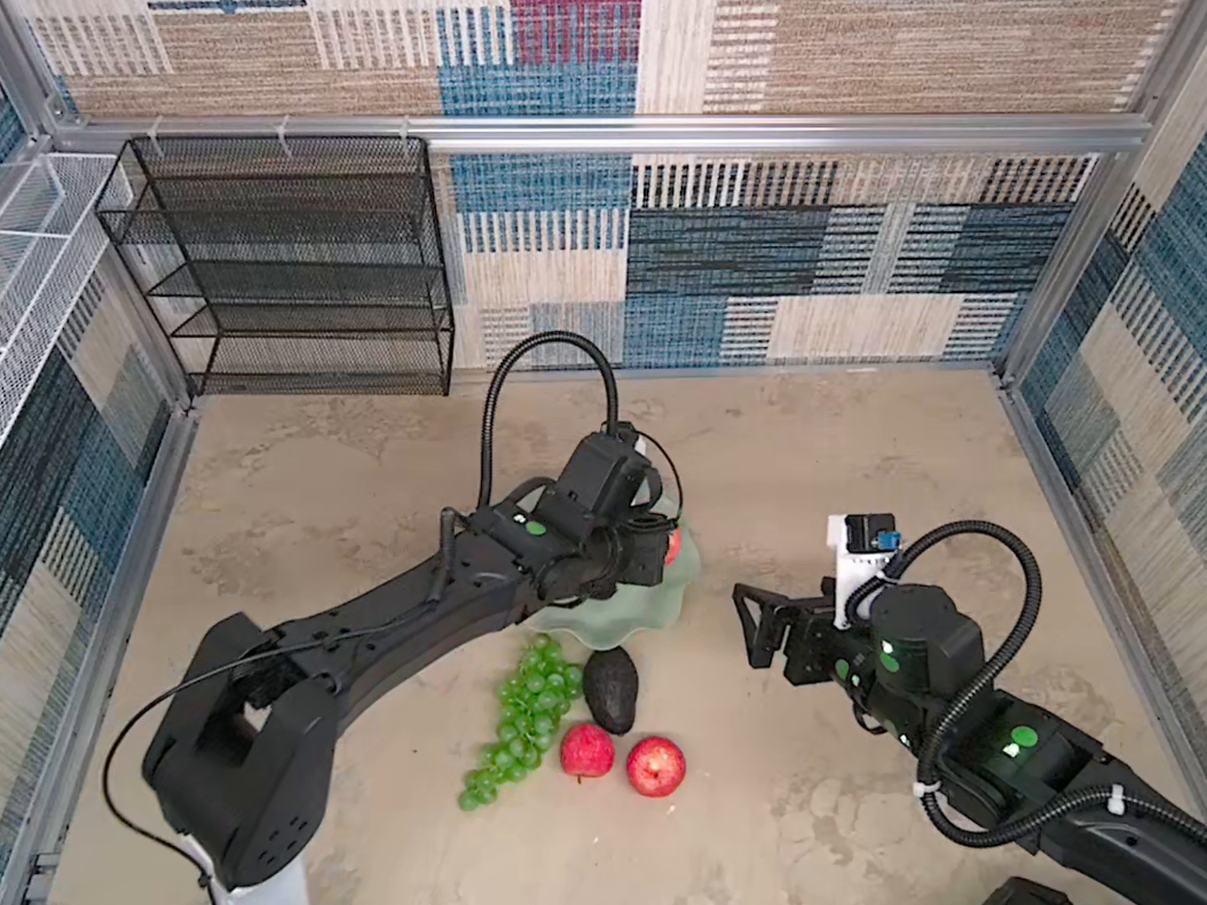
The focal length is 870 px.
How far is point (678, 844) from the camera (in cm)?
84.3
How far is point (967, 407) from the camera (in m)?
1.198
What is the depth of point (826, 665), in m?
0.697
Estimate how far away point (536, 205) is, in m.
1.069
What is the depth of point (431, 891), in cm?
81.1
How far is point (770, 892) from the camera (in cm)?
80.9
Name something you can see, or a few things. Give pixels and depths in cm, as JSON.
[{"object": "black wire shelf rack", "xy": [275, 266], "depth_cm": 113.0}, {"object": "aluminium horizontal frame bar", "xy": [751, 128], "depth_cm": 100.8}]
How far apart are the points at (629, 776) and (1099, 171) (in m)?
0.882
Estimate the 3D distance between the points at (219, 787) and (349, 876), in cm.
41.0
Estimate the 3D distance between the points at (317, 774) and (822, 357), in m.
0.988
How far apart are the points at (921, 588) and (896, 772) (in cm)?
35.4
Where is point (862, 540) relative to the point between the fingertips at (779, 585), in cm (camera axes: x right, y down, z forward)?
3.5, -5.3, -12.0
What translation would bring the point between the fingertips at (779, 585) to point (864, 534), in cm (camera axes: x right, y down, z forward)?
3.6, -5.8, -12.1
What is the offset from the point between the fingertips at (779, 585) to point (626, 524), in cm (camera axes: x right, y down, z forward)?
-14.0, -5.7, -0.8
